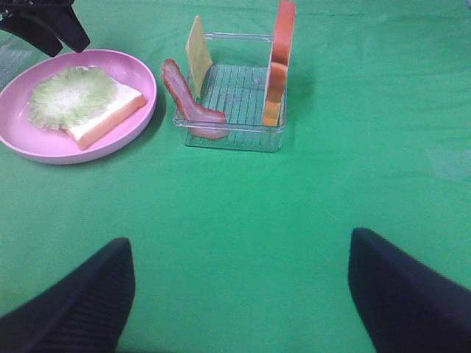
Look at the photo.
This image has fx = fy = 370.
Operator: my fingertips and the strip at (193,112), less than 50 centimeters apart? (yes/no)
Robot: Yes.
